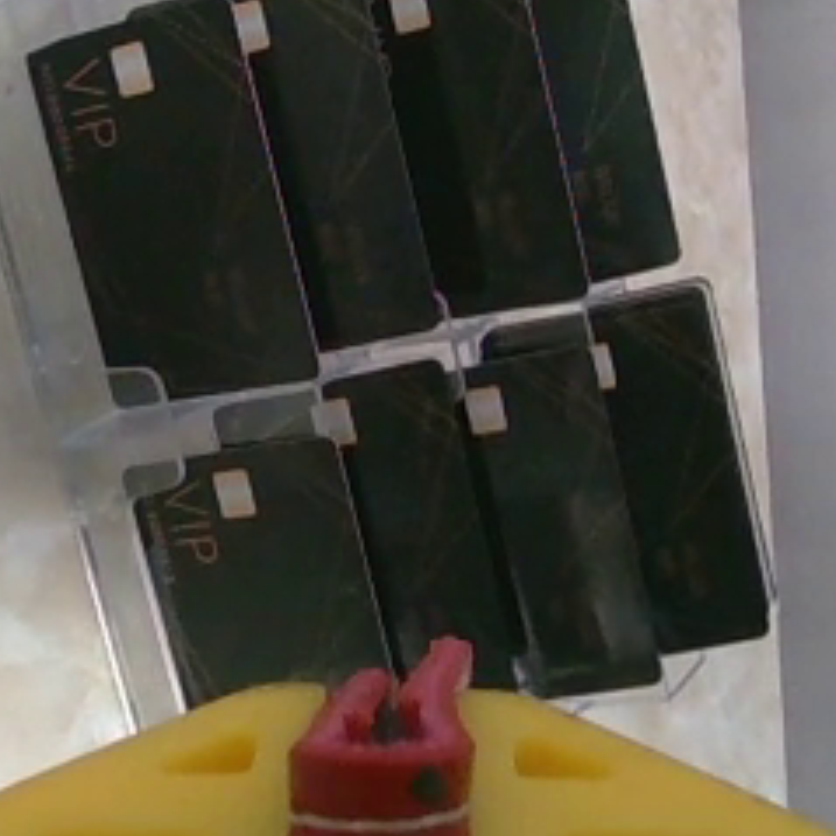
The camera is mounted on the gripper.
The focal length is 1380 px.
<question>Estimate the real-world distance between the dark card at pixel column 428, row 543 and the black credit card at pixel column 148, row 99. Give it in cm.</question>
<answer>11.9 centimeters</answer>
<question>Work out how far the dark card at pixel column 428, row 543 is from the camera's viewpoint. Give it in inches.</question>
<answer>12.5 inches</answer>
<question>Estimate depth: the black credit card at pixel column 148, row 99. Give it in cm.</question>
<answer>30.2 centimeters</answer>
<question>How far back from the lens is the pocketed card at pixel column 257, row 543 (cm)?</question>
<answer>31.2 centimeters</answer>
